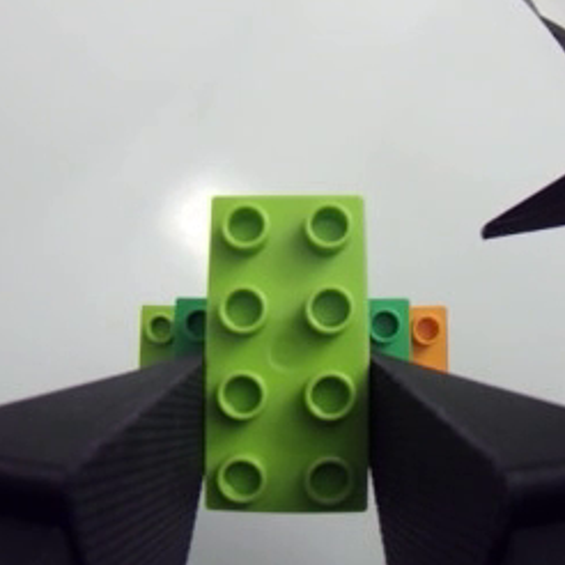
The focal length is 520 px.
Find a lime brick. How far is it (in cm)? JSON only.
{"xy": [285, 350], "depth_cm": 9.4}
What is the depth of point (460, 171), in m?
0.463
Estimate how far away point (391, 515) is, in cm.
7.8
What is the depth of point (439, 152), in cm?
46.2
